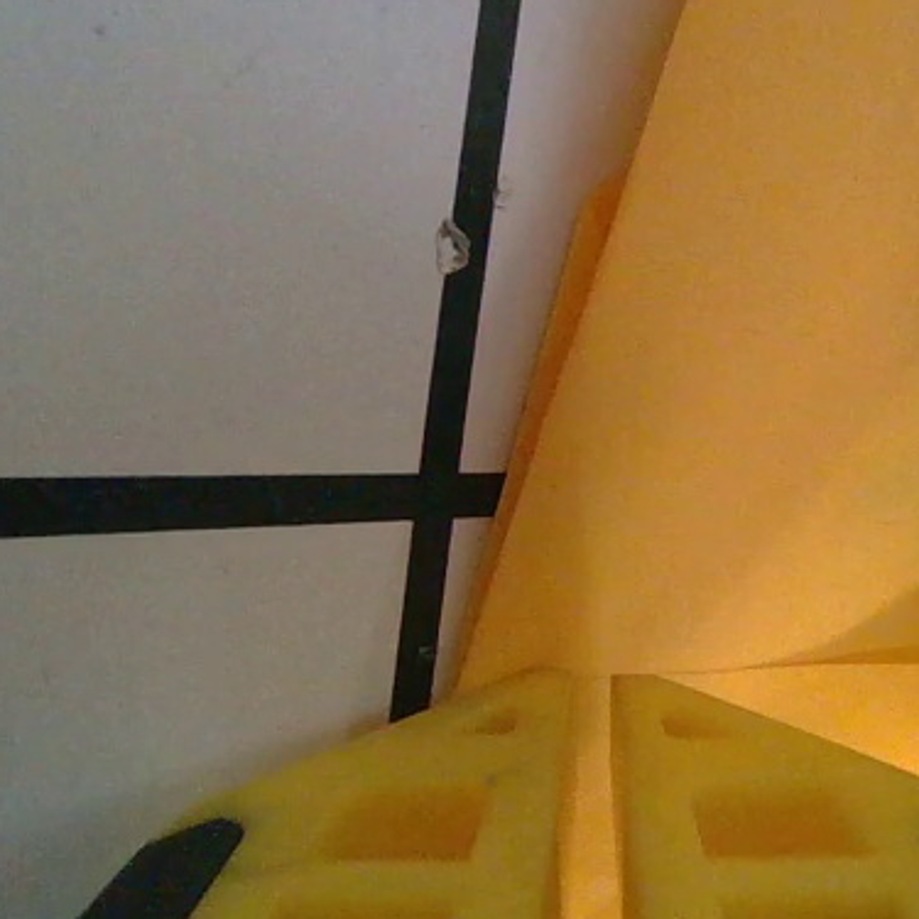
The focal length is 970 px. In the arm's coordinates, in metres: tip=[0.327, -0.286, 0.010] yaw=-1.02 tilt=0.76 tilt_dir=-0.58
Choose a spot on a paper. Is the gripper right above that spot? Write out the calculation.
Paper: pixel (846, 263)
Spot straight below the gripper: (566, 707)
Gap right in the image ≈ 0.036 m
Gap up in the image ≈ 0.043 m
Image right, in the arm's axes = (cos(yaw), sin(yaw)) = (cos(-1.02), sin(-1.02)) = (0.523, -0.852)
Image up, in the arm's axes = (-sin(yaw), cos(yaw)) = (0.852, 0.523)
Move = gap right · image right + gap up · image up = 0.036 · (0.523, -0.852) + 0.043 · (0.852, 0.523) = (0.055, -0.008) m
New position = tip + move = (0.327, -0.286) + (0.055, -0.008) = (0.382, -0.294) m
Distance to move = √(0.055² + (-0.008)²) = 0.056 m
Lined up (within 0.02 m)? 0.056 ≥ 0.02, so no
